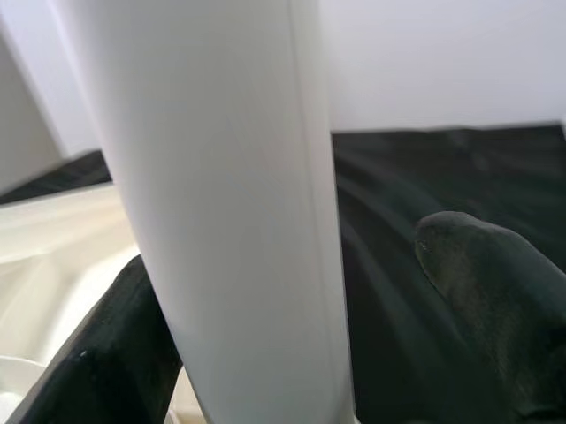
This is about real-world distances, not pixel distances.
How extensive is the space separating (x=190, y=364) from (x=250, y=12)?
59 millimetres

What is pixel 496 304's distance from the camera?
6.7cm

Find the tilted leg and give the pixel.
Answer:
(239, 203)

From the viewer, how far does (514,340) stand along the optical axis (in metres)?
0.063

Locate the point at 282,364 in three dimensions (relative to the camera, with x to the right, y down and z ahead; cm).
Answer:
(0.0, 2.8, 6.3)

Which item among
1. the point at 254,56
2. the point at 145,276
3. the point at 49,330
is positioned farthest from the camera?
the point at 49,330

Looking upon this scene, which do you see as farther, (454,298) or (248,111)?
(454,298)

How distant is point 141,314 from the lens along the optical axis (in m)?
0.065

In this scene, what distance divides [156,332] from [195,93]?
4.5 centimetres

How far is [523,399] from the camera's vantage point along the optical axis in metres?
0.061

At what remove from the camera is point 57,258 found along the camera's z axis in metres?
0.303

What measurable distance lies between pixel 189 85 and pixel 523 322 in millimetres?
67

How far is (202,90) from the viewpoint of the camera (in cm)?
4.7

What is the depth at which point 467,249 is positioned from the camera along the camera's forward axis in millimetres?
77

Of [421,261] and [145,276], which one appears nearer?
[145,276]

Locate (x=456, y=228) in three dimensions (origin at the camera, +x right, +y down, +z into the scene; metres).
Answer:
(0.041, 0.005, 0.084)

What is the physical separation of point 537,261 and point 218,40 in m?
0.068

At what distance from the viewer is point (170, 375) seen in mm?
69
